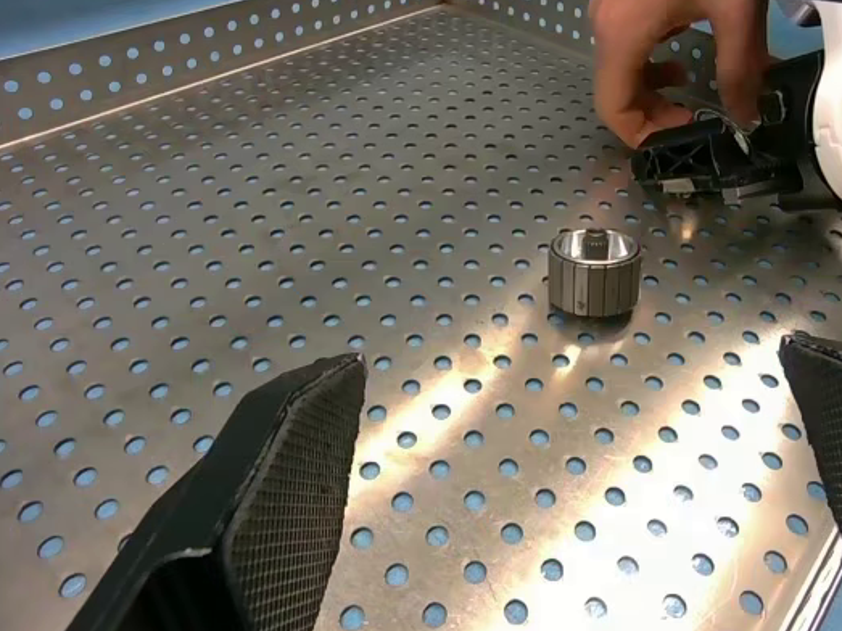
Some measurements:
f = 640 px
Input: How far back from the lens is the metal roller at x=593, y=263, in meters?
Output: The camera is 0.225 m from the metal roller at x=593, y=263.
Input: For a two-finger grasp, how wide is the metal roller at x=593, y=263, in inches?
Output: It measures about 1.3 in.
